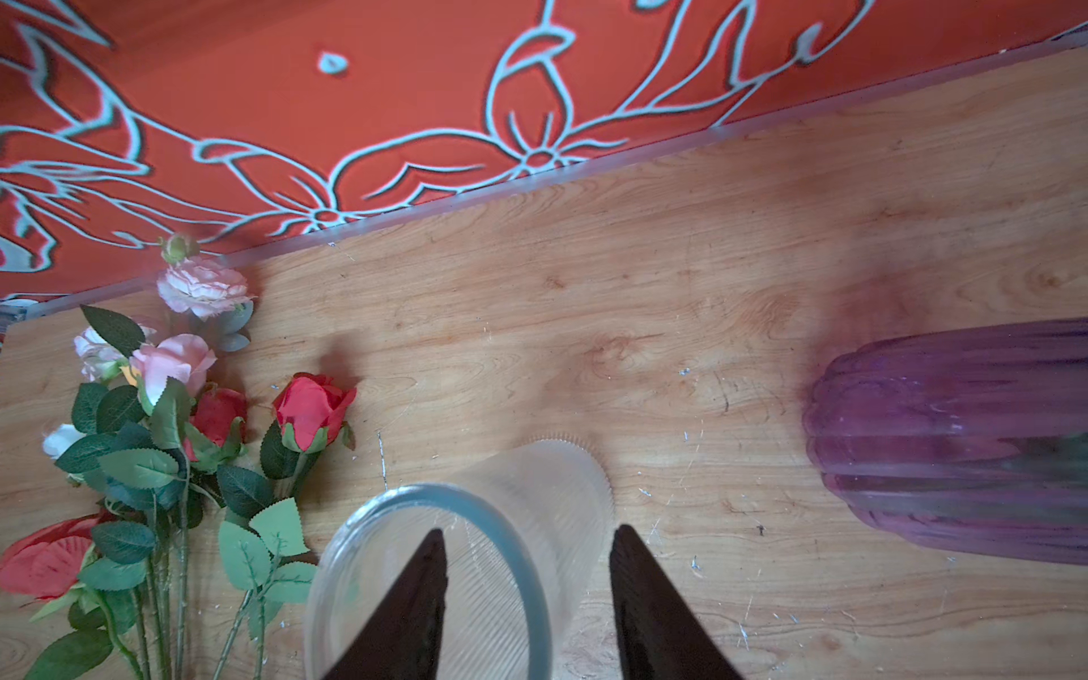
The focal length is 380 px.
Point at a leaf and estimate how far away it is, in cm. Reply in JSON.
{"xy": [81, 650], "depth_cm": 31.0}
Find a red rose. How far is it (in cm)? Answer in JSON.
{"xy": [311, 404], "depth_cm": 30.1}
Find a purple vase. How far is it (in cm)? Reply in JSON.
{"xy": [946, 421], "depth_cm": 15.0}
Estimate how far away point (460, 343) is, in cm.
33.2
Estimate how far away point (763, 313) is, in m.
0.278
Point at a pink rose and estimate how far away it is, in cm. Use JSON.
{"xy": [202, 287], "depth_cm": 33.8}
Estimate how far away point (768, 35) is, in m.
0.266
